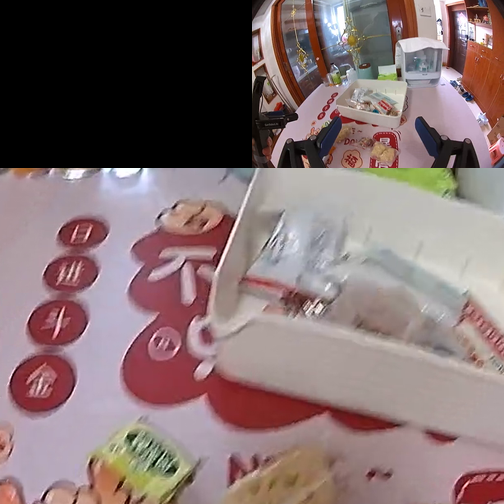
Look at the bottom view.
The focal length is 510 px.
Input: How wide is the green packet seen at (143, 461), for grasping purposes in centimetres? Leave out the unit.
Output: 4.2
